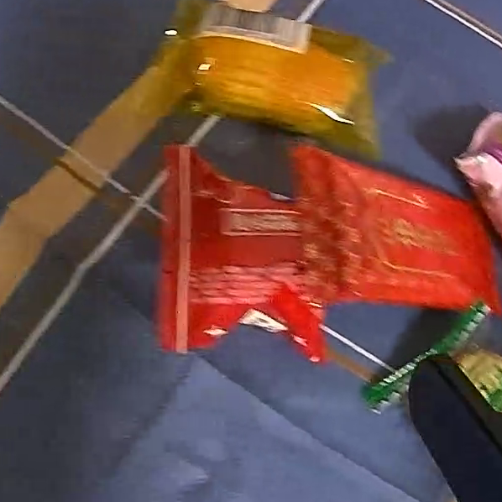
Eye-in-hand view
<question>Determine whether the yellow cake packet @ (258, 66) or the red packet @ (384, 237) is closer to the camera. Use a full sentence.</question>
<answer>When the yellow cake packet @ (258, 66) and the red packet @ (384, 237) are compared by distance to the camera, the closer is the red packet.</answer>
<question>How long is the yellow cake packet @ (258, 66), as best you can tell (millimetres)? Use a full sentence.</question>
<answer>The physical length of the yellow cake packet @ (258, 66) comes to roughly 99 millimetres.</answer>
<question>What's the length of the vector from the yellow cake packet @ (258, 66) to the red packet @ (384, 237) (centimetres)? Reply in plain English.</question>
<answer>Straight-line distance, the yellow cake packet @ (258, 66) to the red packet @ (384, 237): 9.1 centimetres.</answer>
